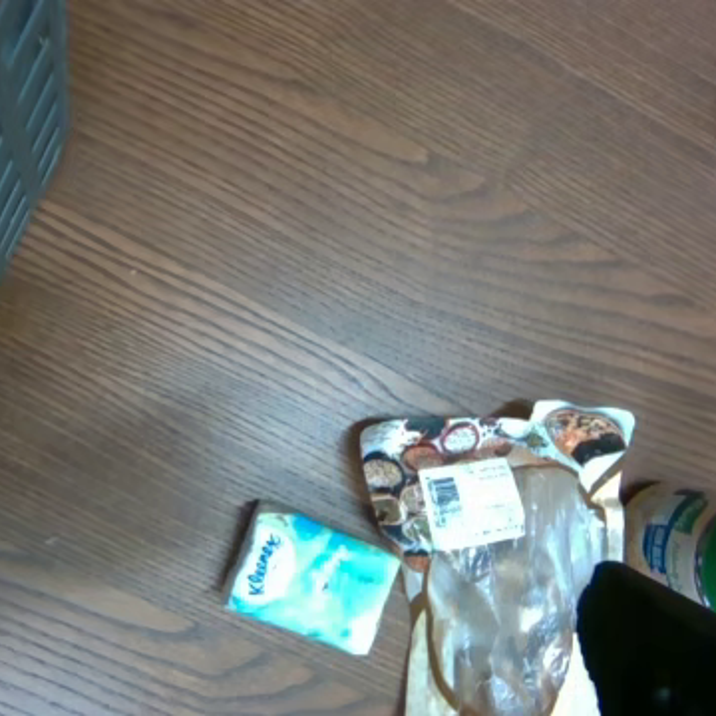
I'd like the real length of the glossy teal tissue pack, please. Answer in centimeters.
Answer: 7.5 centimetres
Looking at the picture, what's the actual width of the glossy teal tissue pack? Answer in centimeters.
Answer: 5.2 centimetres
Tell me the distance from the viewpoint to the glossy teal tissue pack. Answer in centimeters.
Answer: 30.9 centimetres
